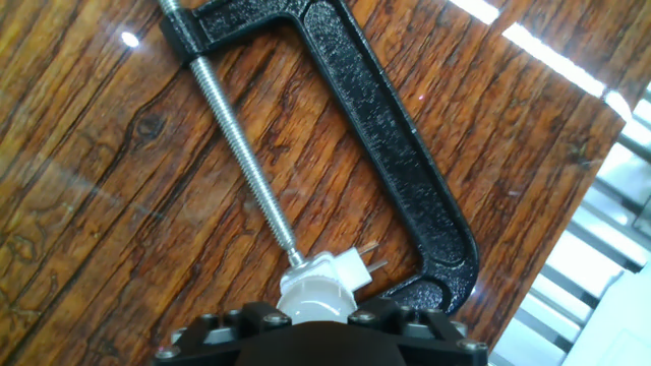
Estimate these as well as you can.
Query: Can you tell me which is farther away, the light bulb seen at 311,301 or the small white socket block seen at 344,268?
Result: My answer is the small white socket block.
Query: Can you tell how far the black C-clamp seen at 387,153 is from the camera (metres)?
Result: I'd say 0.349 metres.
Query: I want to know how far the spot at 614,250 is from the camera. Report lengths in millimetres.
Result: The depth is 356 millimetres.
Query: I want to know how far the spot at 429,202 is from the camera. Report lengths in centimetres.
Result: The spot at 429,202 sits about 34.7 centimetres away.
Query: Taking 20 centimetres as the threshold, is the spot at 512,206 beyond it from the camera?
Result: yep
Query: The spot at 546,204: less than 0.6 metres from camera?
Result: yep
